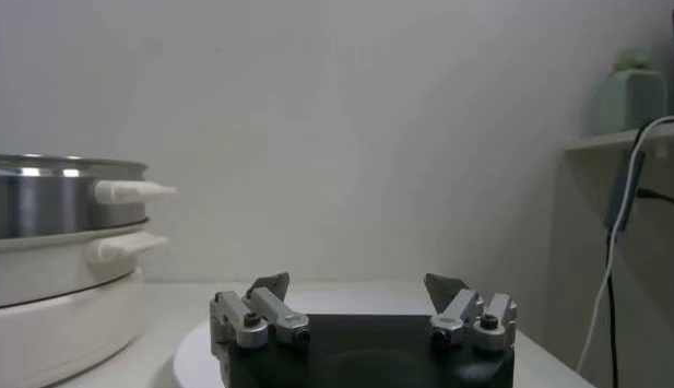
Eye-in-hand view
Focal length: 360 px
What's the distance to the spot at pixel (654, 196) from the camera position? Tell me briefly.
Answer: The spot at pixel (654, 196) sits about 57 cm away.
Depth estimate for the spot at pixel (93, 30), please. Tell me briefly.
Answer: The camera is 70 cm from the spot at pixel (93, 30).
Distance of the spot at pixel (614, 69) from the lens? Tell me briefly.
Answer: Depth: 81 cm.
